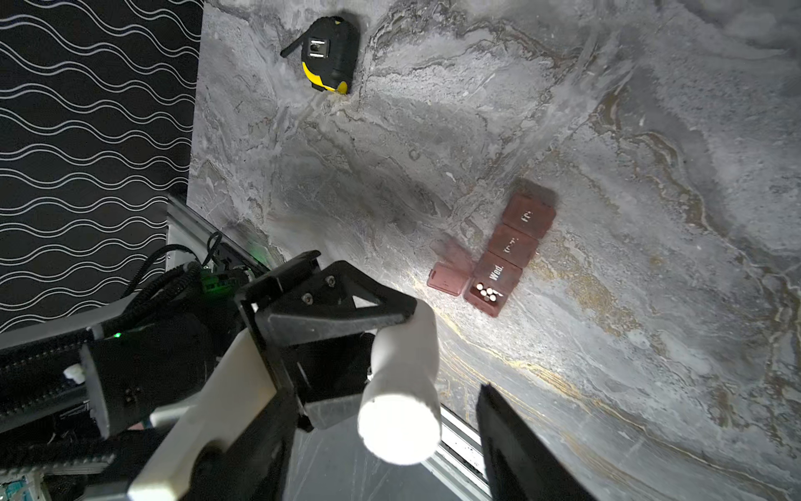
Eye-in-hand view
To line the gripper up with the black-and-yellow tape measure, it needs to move 0.06 metres to the left.
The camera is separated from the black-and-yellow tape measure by 0.33 metres.
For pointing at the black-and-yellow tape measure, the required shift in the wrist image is up.
